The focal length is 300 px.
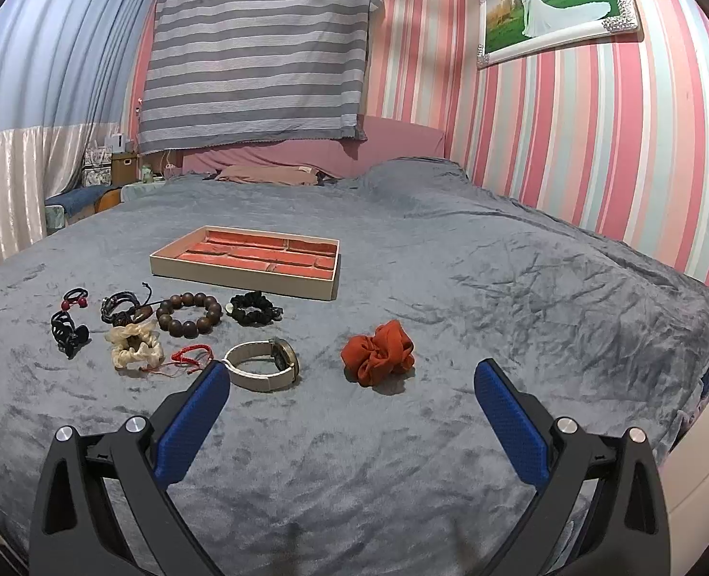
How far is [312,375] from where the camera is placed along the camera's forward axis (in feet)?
1.014

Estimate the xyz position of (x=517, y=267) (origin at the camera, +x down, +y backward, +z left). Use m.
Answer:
(-0.038, -0.529, -0.327)

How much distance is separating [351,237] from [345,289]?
33.7 cm

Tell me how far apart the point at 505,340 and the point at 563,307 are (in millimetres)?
137

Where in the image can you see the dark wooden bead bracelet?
(189, 315)

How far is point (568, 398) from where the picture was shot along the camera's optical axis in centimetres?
28.2

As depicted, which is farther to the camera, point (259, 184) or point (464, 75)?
point (464, 75)

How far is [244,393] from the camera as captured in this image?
264 mm

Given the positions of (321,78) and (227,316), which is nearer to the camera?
(227,316)

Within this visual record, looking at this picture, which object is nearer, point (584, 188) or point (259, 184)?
point (584, 188)

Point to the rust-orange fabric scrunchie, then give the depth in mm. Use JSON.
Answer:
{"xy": [378, 351], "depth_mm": 300}

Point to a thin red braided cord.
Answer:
(191, 356)

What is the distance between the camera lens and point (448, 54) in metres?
1.831

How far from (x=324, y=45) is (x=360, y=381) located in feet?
7.377

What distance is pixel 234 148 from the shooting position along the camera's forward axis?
6.075 feet

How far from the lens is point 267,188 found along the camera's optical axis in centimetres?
147.3

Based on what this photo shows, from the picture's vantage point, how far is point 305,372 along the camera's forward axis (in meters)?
0.311

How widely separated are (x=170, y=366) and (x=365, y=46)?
2.274 m

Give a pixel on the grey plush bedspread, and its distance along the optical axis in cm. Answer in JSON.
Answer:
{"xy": [445, 406], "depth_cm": 27.7}

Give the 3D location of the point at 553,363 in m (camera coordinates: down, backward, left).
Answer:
(0.109, -0.342, -0.283)

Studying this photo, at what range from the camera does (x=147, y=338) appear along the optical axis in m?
0.280

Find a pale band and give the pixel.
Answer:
[265, 361]

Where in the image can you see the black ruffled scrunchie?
[252, 308]
